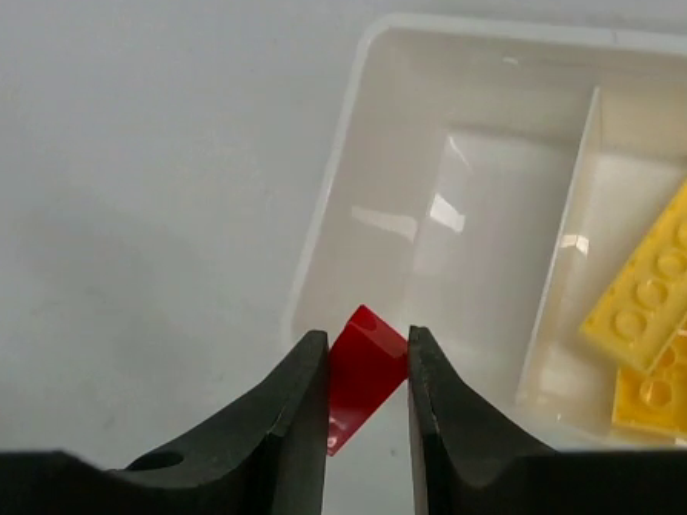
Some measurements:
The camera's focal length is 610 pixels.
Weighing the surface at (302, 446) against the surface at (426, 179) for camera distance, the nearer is the surface at (302, 446).
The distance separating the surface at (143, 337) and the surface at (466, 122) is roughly 23.0 cm.
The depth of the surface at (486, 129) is 29.9 cm.
